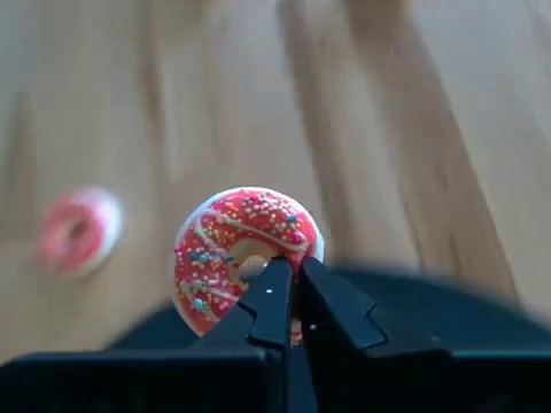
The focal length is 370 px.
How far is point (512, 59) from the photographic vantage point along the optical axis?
0.218 meters

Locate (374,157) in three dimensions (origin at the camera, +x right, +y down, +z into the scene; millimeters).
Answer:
(56, -28, 213)

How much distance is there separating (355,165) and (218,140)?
8.4cm

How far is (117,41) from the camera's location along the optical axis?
0.263 meters

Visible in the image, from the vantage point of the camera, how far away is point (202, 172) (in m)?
0.225

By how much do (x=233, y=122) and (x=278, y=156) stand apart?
38 mm

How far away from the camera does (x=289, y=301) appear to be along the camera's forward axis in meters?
0.079

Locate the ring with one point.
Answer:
(233,301)

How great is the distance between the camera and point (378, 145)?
8.45 inches

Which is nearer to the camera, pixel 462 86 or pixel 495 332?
pixel 495 332

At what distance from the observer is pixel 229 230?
4.33 inches

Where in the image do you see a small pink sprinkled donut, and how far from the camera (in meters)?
[245,255], 0.109 meters

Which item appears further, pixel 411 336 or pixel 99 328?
pixel 99 328

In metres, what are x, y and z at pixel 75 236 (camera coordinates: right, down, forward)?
(-0.114, 0.017, 0.207)

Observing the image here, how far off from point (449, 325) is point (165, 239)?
15.7 centimetres

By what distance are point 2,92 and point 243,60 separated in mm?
181

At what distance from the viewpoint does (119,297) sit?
0.210 meters

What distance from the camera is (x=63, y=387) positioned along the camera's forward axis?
3.5 cm

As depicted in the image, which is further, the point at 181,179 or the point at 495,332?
the point at 181,179
